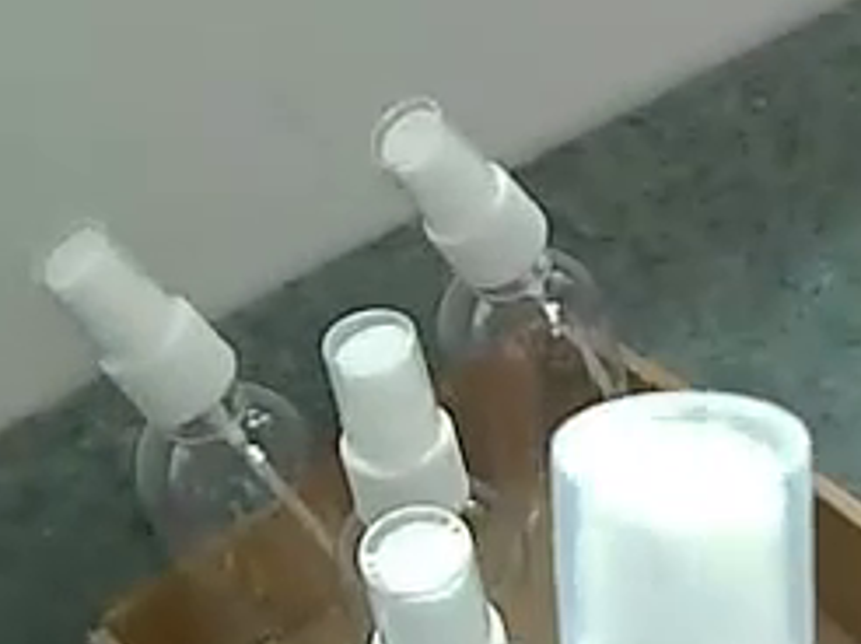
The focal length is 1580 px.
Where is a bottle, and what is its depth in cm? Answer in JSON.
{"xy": [225, 449], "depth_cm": 34.3}
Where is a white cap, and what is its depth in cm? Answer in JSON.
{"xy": [481, 222], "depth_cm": 33.4}
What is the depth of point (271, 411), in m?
0.349
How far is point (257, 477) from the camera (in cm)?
35.1
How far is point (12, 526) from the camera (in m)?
0.467
